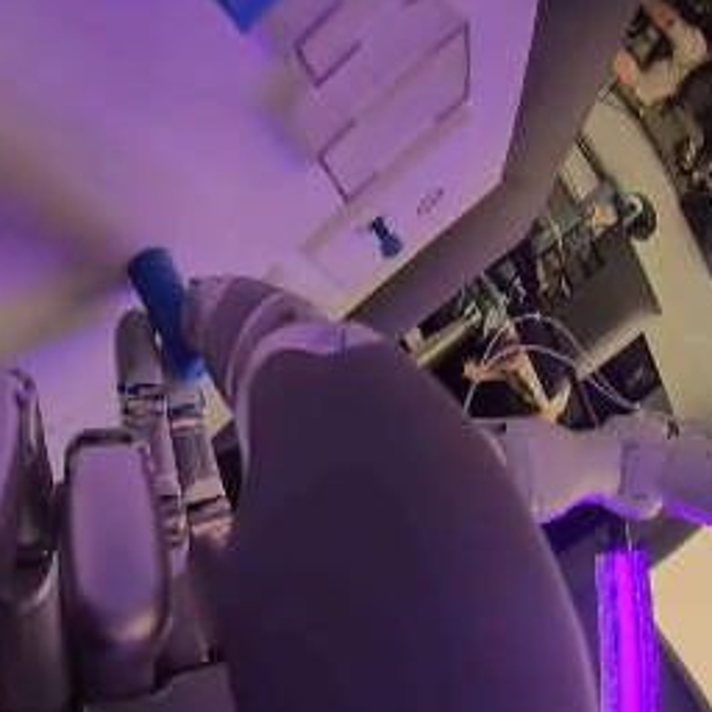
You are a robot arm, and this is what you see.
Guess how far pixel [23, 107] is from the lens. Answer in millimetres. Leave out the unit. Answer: 58
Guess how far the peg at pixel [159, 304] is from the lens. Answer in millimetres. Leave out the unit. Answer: 113
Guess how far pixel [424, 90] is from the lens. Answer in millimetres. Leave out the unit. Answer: 134
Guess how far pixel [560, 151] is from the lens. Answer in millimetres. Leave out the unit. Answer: 389
